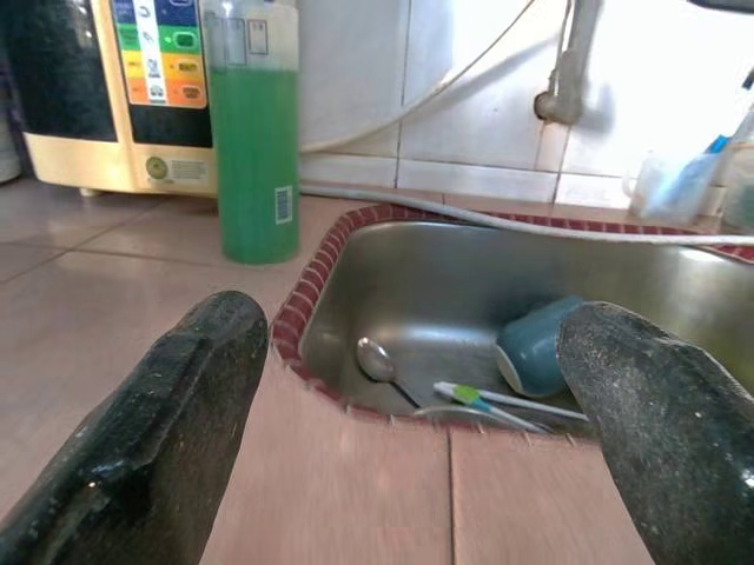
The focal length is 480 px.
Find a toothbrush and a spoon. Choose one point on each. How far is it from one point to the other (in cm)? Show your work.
Toothbrush: at (496, 398), depth ≈ 46.9 cm
Spoon: at (379, 359), depth ≈ 50.2 cm
Gap in the image plane ≈ 12.0 cm
Depth gap = 50.2 − 46.9 = 3.3 cm
Straight-line distance = √(gap in the image plane² + depth gap²) = √(12.0² + 3.3²) = 12.4 cm
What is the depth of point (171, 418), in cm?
6.2
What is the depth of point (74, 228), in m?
0.391
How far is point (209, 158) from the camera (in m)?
0.407
